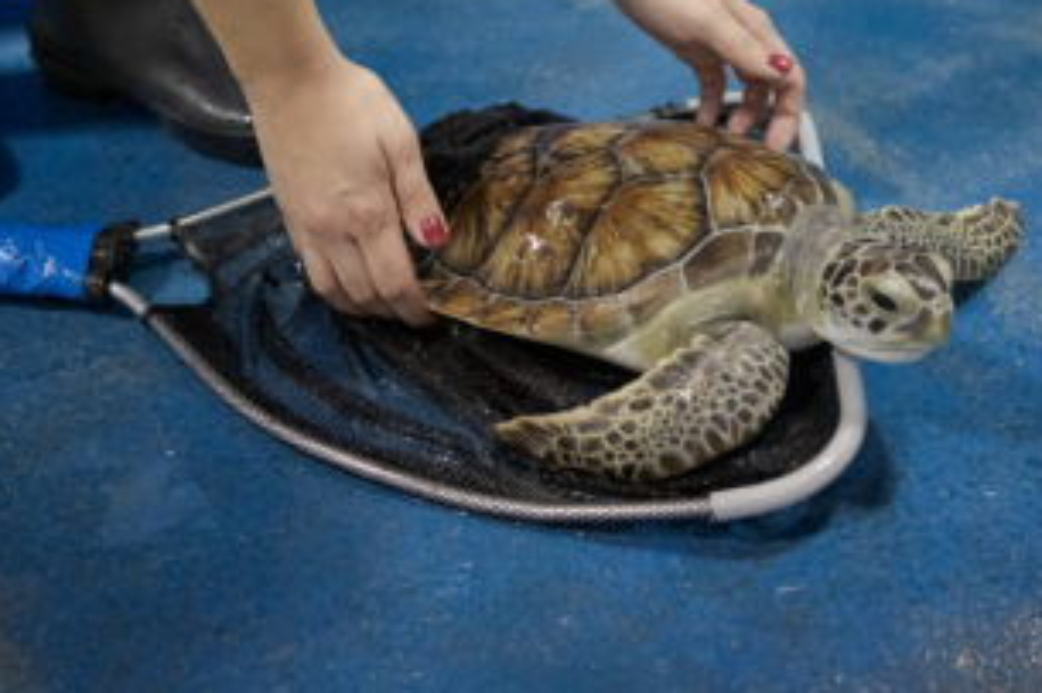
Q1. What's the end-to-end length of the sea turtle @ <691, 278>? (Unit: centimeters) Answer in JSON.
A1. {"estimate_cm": 32.9}

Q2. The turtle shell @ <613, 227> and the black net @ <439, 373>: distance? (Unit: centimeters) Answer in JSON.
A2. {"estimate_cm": 13.5}

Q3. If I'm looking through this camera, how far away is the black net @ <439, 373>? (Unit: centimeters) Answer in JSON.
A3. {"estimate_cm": 87.3}

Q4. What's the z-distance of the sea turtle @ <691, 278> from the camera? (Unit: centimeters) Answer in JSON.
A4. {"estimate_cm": 85.8}

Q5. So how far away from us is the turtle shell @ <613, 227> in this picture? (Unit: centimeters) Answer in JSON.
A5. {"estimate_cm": 88.4}

